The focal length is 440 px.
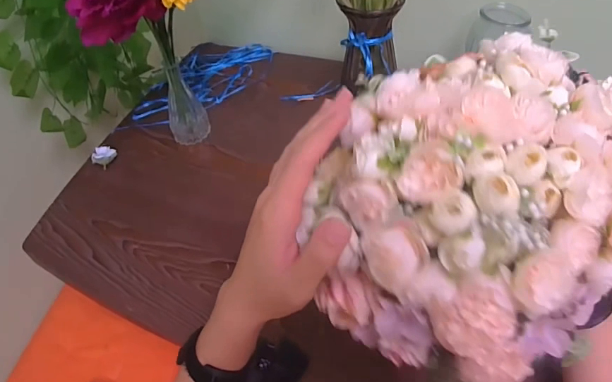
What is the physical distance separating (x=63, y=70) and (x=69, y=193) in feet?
0.89

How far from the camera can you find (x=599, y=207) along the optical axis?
19.8 centimetres

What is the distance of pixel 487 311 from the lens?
209mm

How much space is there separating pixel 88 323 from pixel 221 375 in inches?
26.97

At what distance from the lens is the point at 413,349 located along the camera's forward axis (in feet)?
0.84

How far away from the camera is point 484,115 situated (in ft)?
0.71

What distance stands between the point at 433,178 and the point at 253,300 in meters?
0.14

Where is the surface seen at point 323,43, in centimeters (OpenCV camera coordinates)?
(3.2, -30.8, 87.0)

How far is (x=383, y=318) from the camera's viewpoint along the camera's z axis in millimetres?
252

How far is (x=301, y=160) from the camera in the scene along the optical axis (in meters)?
0.25

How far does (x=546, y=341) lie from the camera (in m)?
0.22

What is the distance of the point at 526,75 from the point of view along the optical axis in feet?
0.73

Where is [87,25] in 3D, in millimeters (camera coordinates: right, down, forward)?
(-267, -183, 442)

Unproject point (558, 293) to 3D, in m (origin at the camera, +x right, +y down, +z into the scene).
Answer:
(0.126, 0.057, 0.192)

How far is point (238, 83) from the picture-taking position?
799mm
